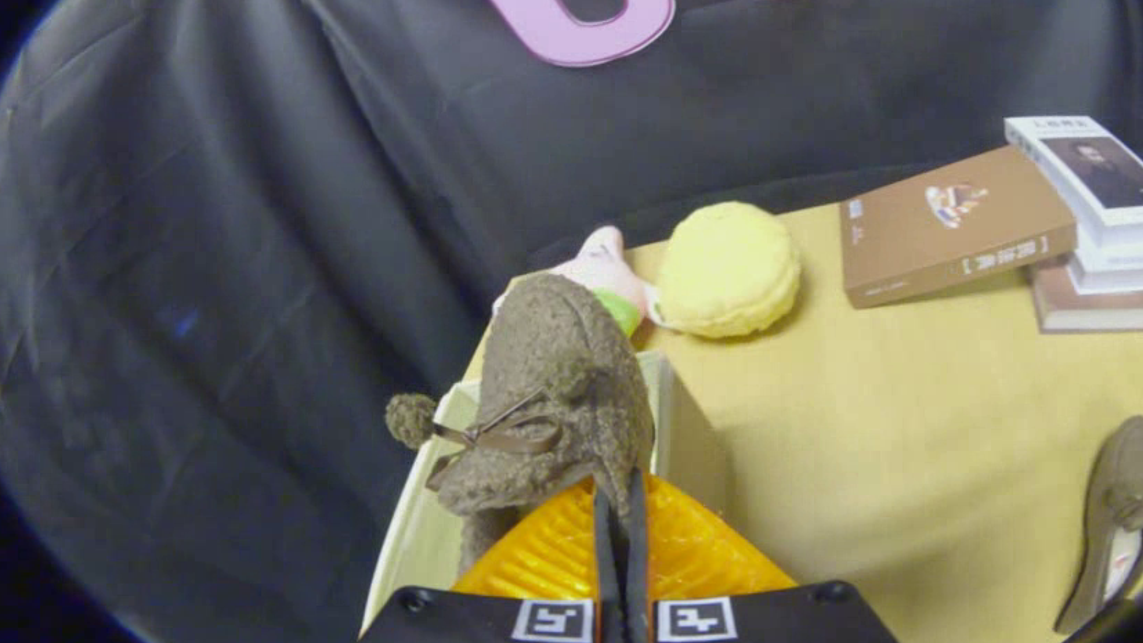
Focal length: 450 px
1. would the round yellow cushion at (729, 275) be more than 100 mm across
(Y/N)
Y.
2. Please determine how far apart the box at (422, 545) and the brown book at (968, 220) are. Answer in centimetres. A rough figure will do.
About 58 cm.
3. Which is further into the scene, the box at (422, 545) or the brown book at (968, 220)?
The brown book sits farther back.
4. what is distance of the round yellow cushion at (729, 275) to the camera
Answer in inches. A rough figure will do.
The depth is 17 in.
